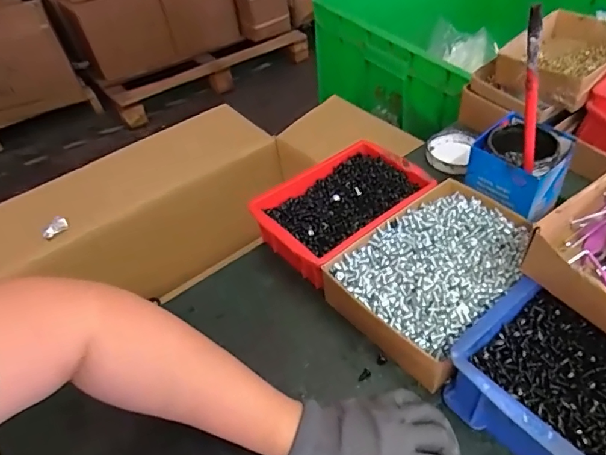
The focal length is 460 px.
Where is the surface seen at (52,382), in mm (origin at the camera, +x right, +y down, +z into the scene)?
(-168, 107, 329)

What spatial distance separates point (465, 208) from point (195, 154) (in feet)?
1.901

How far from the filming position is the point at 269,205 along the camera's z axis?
56.6 cm

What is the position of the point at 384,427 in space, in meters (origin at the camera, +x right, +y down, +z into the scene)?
(0.067, 0.163, 0.359)

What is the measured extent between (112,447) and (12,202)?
1.919 ft

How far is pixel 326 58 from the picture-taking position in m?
1.105

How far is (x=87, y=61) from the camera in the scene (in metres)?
2.157

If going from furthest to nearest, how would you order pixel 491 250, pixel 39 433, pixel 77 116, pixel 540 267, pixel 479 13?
pixel 77 116, pixel 479 13, pixel 491 250, pixel 39 433, pixel 540 267

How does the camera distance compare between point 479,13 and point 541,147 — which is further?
point 479,13

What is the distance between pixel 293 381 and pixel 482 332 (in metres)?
0.190

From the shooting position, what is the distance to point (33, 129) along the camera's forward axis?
211.2 centimetres

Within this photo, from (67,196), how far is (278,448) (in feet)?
2.238

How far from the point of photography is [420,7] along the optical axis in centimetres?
126.9

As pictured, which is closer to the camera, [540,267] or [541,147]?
[540,267]

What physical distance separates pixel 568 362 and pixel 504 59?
0.465 meters

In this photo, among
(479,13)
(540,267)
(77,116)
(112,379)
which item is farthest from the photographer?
(77,116)

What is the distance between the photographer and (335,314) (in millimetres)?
490

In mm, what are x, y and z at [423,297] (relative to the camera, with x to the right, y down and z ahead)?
(119, 69, 439)

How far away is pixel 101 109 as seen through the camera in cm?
224.3

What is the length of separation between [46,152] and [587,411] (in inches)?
88.38

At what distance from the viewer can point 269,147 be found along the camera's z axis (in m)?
0.944

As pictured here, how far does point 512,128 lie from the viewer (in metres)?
0.556

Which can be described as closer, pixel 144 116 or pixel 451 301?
pixel 451 301
